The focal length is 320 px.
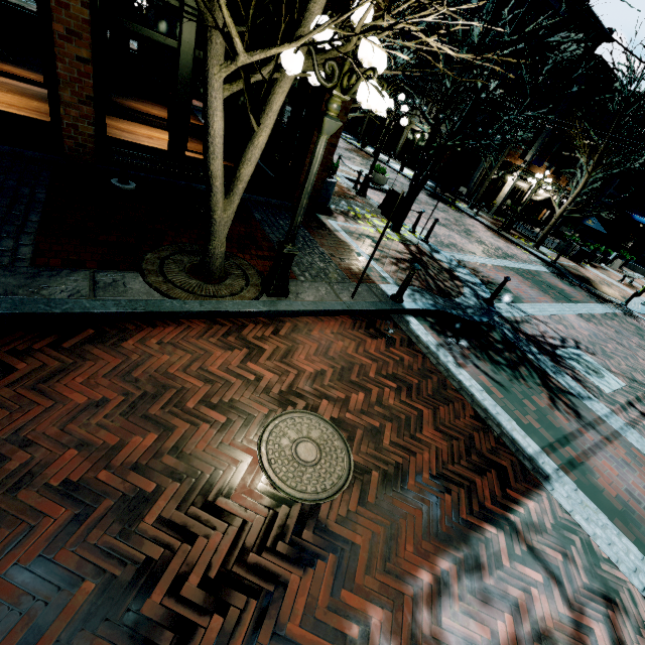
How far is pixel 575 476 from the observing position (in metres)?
4.60

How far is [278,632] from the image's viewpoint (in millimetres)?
2244

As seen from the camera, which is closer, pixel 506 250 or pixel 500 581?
pixel 500 581

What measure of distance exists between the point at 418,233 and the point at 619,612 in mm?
11303

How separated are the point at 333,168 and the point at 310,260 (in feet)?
14.2

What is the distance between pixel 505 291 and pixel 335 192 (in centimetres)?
702

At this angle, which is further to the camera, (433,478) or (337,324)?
(337,324)

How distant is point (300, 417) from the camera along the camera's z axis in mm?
3721

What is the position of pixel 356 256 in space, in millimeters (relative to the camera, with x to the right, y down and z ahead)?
(835, -1632, 7973)

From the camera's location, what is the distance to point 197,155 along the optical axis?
969 centimetres

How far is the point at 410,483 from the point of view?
140 inches

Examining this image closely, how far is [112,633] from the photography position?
1979mm

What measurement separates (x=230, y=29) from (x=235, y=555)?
4456 millimetres

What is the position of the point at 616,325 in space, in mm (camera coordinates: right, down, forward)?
(11066, 95, 12148)

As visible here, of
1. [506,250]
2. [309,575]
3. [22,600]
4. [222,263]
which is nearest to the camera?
[22,600]

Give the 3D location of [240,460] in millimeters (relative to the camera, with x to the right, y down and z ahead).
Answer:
(-789, 1322, 3100)

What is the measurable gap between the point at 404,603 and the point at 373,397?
7.17ft

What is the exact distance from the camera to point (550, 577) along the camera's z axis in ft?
10.7

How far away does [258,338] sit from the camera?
455 centimetres

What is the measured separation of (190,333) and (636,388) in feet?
33.8

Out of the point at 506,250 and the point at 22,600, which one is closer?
the point at 22,600

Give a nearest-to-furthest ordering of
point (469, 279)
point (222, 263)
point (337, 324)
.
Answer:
point (222, 263) → point (337, 324) → point (469, 279)

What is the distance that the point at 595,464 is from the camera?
4980 millimetres
